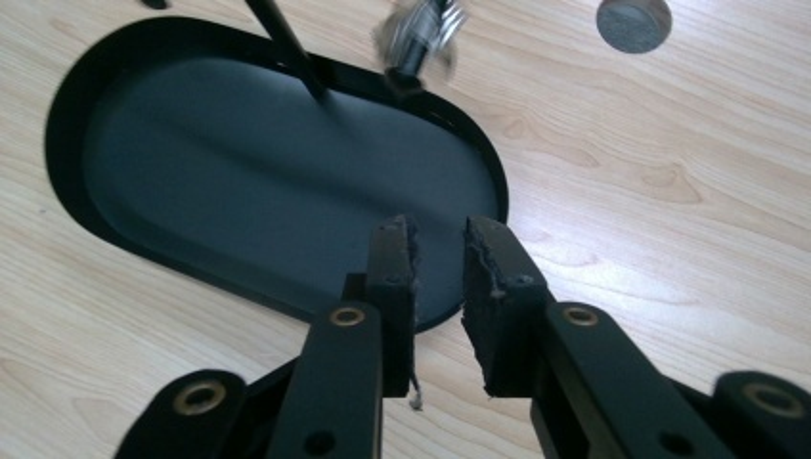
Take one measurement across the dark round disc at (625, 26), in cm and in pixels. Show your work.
Physical size ~ 4.7 cm
Opposite edges: (597, 26), (670, 26)
Size in the image = 670 - 597 = 73 px
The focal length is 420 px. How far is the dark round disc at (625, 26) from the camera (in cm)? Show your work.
Distance = focal length * physical size / size in the image = 420 * 4.7 / 73 = 27.0 cm
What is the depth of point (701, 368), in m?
0.242
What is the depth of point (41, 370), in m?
0.267
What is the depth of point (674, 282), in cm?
24.9
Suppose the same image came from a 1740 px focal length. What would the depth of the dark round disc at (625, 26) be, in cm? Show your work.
Distance = focal length * physical size / size in the image = 1740 * 4.7 / 73 = 112.0 cm
